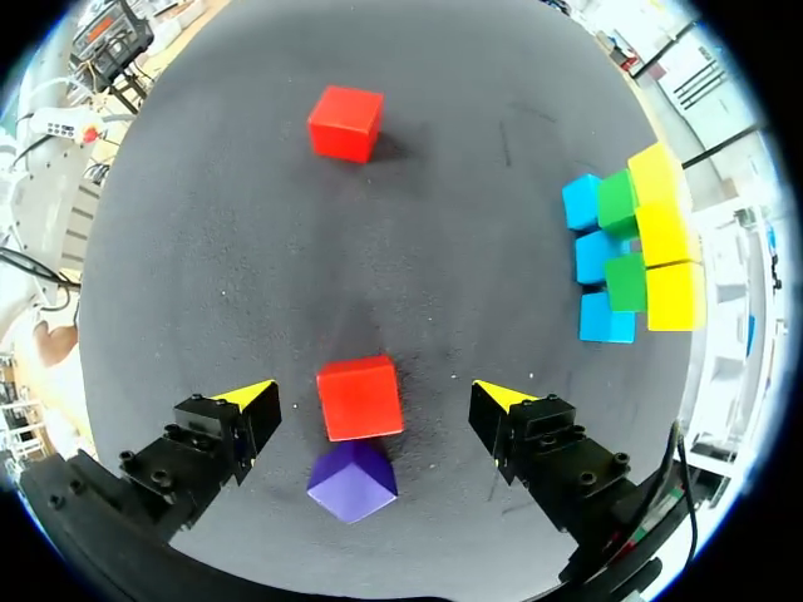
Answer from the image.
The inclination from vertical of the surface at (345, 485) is 89 degrees.
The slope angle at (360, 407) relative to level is 1 degree.
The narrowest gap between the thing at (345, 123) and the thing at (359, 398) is 9.6 centimetres.
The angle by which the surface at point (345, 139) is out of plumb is 2 degrees.
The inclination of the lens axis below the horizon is 82 degrees.
